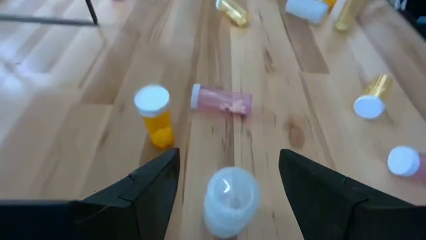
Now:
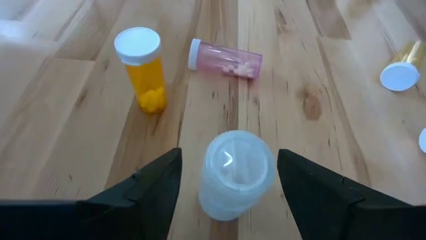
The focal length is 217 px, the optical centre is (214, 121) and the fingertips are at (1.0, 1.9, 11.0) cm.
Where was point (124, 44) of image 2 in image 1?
[141, 101]
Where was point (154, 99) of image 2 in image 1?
[164, 137]
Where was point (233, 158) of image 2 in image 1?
[230, 186]
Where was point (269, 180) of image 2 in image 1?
[256, 203]
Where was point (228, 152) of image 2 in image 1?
[226, 180]
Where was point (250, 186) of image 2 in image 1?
[243, 209]
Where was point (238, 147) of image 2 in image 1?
[234, 177]
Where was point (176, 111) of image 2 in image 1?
[182, 145]
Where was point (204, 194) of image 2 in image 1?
[208, 218]
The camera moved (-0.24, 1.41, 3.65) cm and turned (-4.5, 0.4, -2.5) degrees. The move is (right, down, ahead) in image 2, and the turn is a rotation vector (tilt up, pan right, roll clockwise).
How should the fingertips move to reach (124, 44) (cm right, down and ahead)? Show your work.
Same point in image 1: (141, 101)
Lens distortion: small
With the camera's turn undone = (141, 101) rotated by (4.5, -0.4, 2.5) degrees = (140, 80)
Parallax in y = 80 - 44 = 36 px
Pixels from centre = 80 - 121 = -41 px
Depth = (focal length · move down - pixels from centre · move ahead) / parallax = (217 · 1.41 - (-41) · 3.65) / 36 = (305.97 - (-149.65)) / 36 = 455.62 / 36 = 12.7 cm
Right of the camera = (x - centre x) · depth / focal length = (124 - 214) · 12.7 / 217 = -5.3 cm
Down from the camera = (y - centre y) · depth / focal length = (44 - 121) · 12.7 / 217 = -4.5 cm
Offset = (right, down, depth) - fingertips = (-5.3, -4.5, 12.7) - (1.0, 1.9, 11.0) = (-6.3, -6.4, 1.7) cm
Between the fingers? no
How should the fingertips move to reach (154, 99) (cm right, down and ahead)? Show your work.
Same point in image 1: (164, 137)
Lens distortion: small
With the camera's turn undone = (164, 137) rotated by (4.5, -0.4, 2.5) degrees = (162, 118)
Parallax in y = 118 - 99 = 19 px
Pixels from centre = 118 - 121 = -3 px
Depth = (focal length · move down - pixels from centre · move ahead) / parallax = (217 · 1.41 - (-3) · 3.65) / 19 = (305.97 - (-10.95)) / 19 = 316.92 / 19 = 16.7 cm
Right of the camera = (x - centre x) · depth / focal length = (154 - 214) · 16.7 / 217 = -4.6 cm
Down from the camera = (y - centre y) · depth / focal length = (99 - 121) · 16.7 / 217 = -1.7 cm
Offset = (right, down, depth) - fingertips = (-4.6, -1.7, 16.7) - (1.0, 1.9, 11.0) = (-5.6, -3.6, 5.7) cm
Between the fingers? no
